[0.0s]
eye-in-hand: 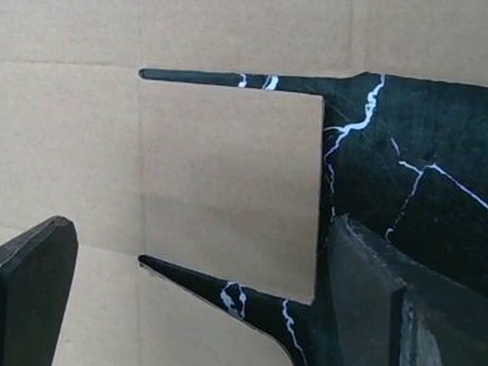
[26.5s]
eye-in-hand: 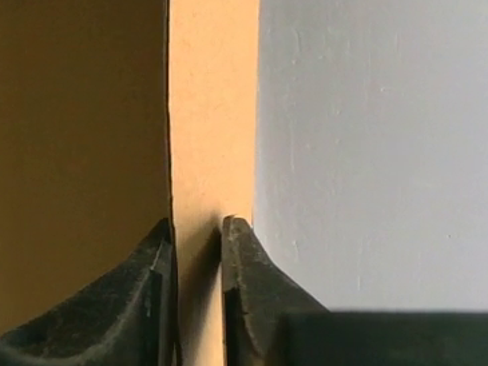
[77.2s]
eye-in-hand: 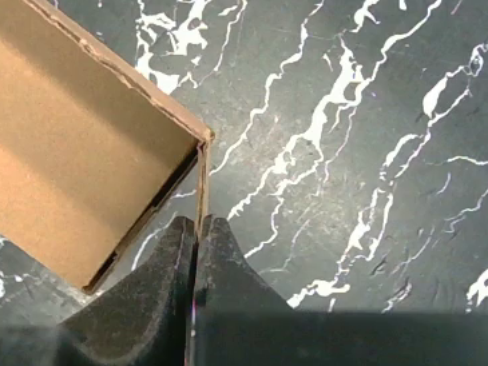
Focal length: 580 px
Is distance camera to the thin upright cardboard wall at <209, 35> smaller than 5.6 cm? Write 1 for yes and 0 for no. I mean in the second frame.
0

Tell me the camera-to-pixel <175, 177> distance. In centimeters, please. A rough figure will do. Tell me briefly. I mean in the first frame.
17 cm.

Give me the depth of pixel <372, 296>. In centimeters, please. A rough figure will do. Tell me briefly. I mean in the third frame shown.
Around 37 cm.

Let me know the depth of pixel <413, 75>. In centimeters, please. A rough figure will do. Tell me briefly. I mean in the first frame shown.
Depth: 14 cm.

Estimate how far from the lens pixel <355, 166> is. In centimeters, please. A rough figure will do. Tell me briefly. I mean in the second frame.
Somewhere near 57 cm.

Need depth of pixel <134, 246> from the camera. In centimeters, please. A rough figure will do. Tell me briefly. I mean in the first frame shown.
Looks like 19 cm.

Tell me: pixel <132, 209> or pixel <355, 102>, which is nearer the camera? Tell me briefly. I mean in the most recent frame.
Going with pixel <132, 209>.

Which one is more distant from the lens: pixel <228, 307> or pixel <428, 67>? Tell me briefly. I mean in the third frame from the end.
Looks like pixel <228, 307>.

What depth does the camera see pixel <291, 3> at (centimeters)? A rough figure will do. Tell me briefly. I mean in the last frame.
Depth: 36 cm.

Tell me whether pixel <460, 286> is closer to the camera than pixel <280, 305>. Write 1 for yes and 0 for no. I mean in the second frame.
0

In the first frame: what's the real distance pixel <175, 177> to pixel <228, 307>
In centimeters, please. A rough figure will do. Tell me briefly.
Somewhere around 4 cm.

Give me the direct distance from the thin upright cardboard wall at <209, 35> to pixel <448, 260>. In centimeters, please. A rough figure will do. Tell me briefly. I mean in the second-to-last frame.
The distance is about 48 cm.

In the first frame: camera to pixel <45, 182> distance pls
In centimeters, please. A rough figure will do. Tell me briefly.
Pixel <45, 182> sits about 19 cm away.

